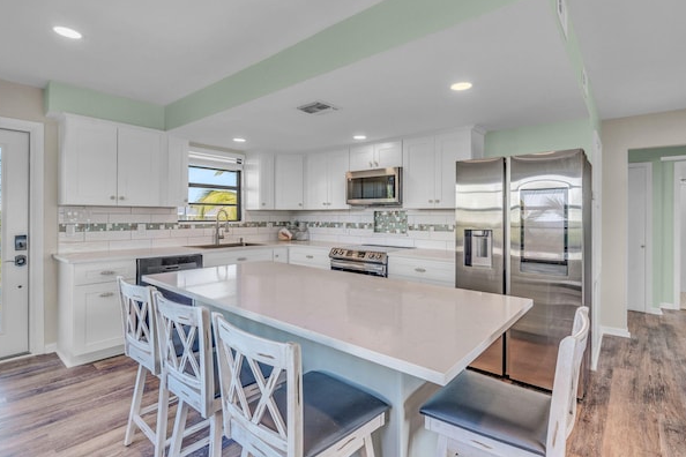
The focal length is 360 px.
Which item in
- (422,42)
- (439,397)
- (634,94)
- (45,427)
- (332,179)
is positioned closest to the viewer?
(439,397)

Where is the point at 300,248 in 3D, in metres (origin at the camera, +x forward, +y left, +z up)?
(4.54, 0.52, -0.25)

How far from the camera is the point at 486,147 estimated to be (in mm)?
3636

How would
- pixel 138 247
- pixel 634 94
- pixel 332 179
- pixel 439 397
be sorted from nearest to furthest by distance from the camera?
pixel 439 397
pixel 634 94
pixel 138 247
pixel 332 179

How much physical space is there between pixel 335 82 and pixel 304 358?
1686mm

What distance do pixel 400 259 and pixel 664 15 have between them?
2507 millimetres

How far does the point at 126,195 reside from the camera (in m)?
3.64

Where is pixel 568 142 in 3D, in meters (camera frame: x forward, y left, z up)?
(3.16, -2.00, 0.76)

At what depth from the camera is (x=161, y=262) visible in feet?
11.4

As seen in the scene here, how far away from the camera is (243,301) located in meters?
1.70

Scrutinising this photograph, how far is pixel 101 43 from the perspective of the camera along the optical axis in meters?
2.48

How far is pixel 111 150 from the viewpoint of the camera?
352 cm

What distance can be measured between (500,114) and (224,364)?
9.25 feet

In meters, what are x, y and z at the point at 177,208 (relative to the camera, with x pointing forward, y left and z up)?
(4.28, 1.93, 0.24)

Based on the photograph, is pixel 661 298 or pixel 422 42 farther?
pixel 661 298

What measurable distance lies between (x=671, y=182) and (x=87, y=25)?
6.59 m

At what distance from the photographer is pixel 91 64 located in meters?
2.82

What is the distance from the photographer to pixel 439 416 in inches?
48.8

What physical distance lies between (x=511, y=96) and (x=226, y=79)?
7.30ft

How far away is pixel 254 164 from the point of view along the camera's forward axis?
191 inches

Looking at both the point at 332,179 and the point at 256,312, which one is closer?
the point at 256,312

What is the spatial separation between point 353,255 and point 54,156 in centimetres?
298
